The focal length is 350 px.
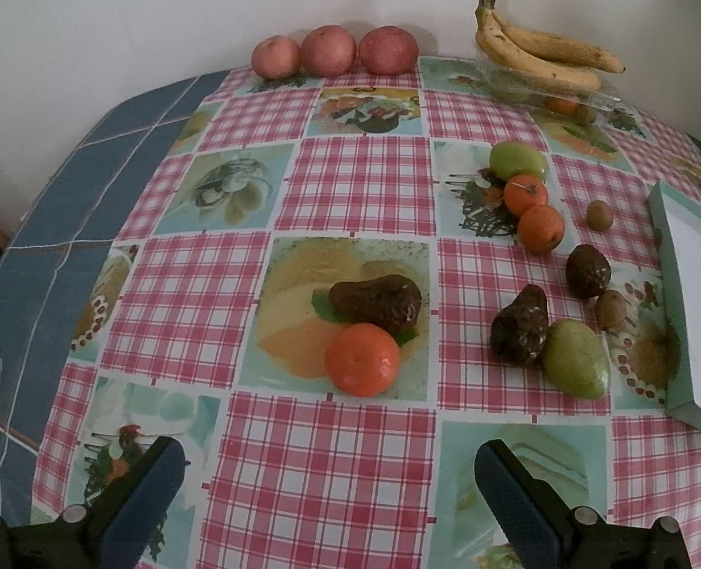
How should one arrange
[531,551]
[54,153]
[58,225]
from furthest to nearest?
[54,153], [58,225], [531,551]

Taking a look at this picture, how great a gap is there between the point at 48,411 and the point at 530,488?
326mm

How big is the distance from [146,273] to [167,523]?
0.647 feet

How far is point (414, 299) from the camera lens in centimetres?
19.2

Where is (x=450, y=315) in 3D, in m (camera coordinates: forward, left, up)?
(0.215, -0.063, -0.018)

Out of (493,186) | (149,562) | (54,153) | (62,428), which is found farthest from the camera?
(54,153)

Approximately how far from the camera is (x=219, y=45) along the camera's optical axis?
0.460m

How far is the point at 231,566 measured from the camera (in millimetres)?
135

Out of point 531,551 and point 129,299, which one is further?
point 129,299

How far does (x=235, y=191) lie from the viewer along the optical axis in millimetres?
299

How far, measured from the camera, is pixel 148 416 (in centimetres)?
19.1

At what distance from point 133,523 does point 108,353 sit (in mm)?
211

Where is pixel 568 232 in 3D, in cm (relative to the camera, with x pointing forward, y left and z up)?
(24.6, -17.9, 4.9)

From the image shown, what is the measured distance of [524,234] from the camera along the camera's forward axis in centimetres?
22.5

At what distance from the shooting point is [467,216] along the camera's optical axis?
259 mm

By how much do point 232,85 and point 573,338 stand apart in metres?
0.521

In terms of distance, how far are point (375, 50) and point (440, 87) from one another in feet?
0.306

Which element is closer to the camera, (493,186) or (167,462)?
(167,462)

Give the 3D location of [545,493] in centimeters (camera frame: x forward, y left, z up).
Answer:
(6.6, -5.1, -5.0)

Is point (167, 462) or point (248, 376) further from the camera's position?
point (248, 376)

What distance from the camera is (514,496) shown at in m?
0.072

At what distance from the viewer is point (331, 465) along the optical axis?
0.558 feet

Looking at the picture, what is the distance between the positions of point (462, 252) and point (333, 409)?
0.141 meters
